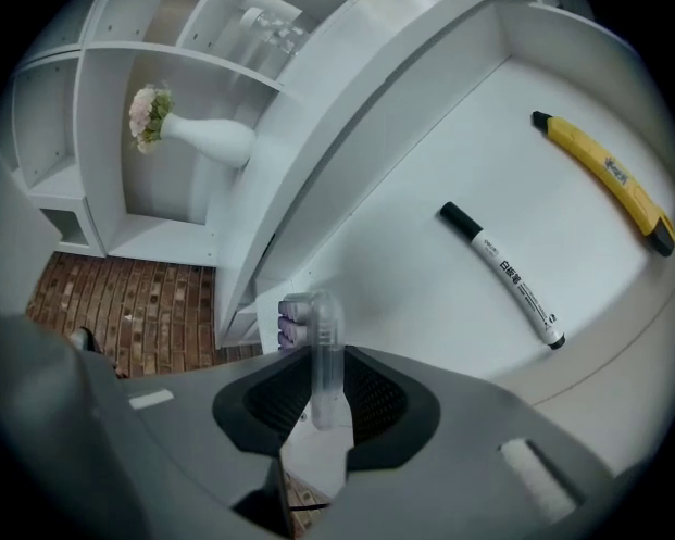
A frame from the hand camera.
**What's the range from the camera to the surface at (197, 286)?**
645 mm.

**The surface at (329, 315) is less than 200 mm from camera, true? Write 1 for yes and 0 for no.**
1

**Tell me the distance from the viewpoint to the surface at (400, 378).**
65 mm.

